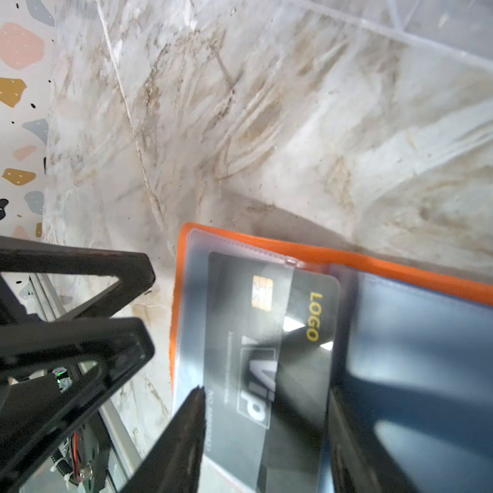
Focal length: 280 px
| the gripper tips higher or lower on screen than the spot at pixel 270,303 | lower |
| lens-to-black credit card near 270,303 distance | 10 centimetres |
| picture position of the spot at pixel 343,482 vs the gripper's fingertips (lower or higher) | lower |
